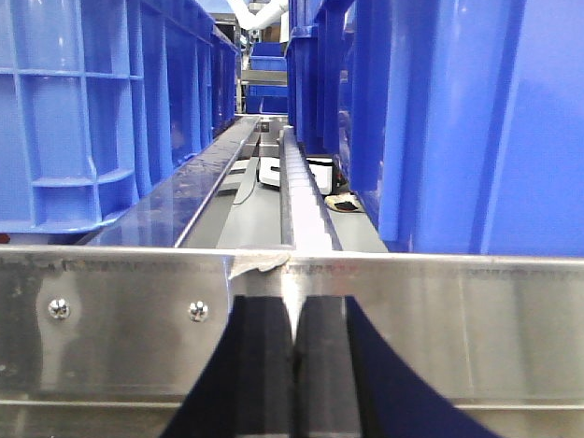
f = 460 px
**distance camera the surface at (65,316)
[A] 196 mm
[B] 420 mm**
[A] 196 mm

**Along the optical axis, what's the offset from the surface at (356,382) to the surface at (167,244)?
[A] 132 mm
[B] 77 mm
[C] 45 mm**
[A] 132 mm

**Taking 140 mm as the threshold, is the surface at (511,175) beyond it from the camera?
[A] Yes
[B] No**
[A] Yes

**Camera distance of the surface at (4,56)?
[A] 214 mm
[B] 75 mm
[C] 127 mm**
[A] 214 mm

**How far away from the viewer does the surface at (356,141) sit?
[A] 320 mm
[B] 890 mm
[C] 534 mm
[D] 1482 mm**
[A] 320 mm

**How far back from the lens is the surface at (469,392)?
[A] 204 mm
[B] 413 mm**
[A] 204 mm

**what is distance between the surface at (4,56) and the surface at (469,392)
[A] 259 mm
[B] 453 mm**
[A] 259 mm

